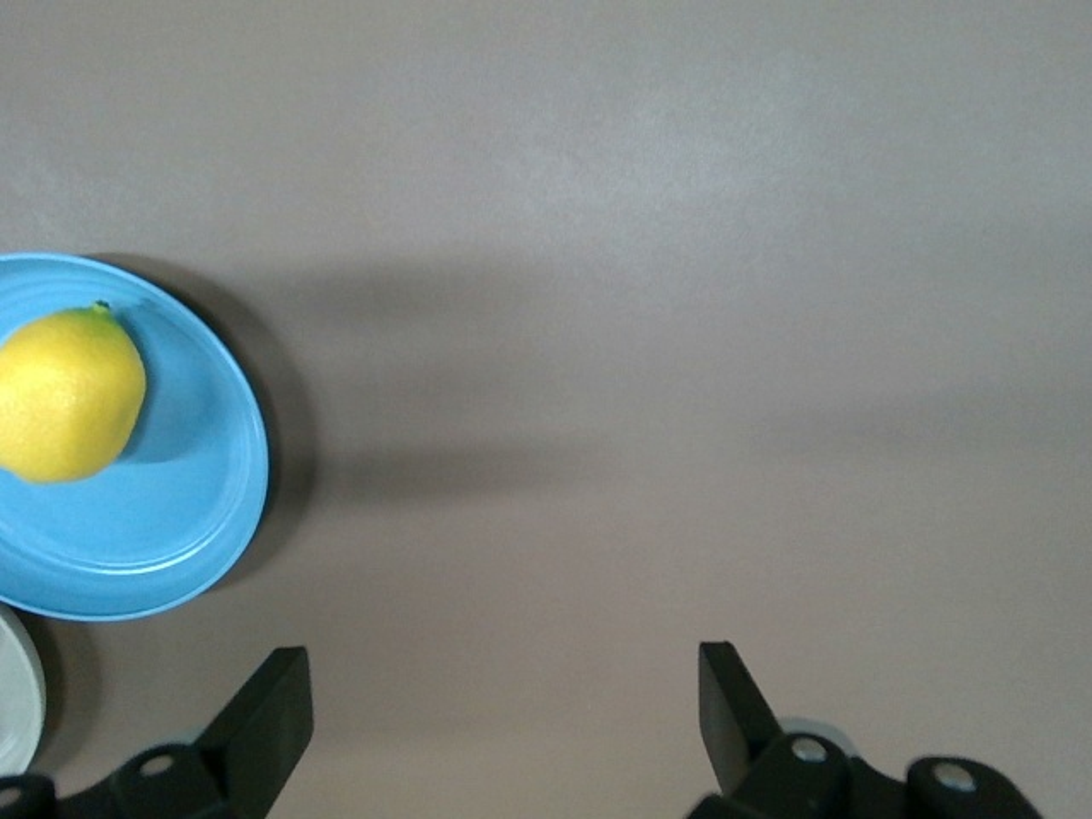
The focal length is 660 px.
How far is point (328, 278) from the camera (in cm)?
34.5
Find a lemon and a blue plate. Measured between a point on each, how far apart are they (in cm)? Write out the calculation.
Lemon: at (65, 394), depth ≈ 29.4 cm
Blue plate: at (205, 512), depth ≈ 36.7 cm
Gap across the image ≈ 6.9 cm
Depth gap = 36.7 - 29.4 = 7.3 cm
Distance = √(gap across the image² + depth gap²) = √(6.9² + 7.3²) = 10.0 cm
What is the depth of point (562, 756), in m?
0.426
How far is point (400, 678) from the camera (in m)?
0.407
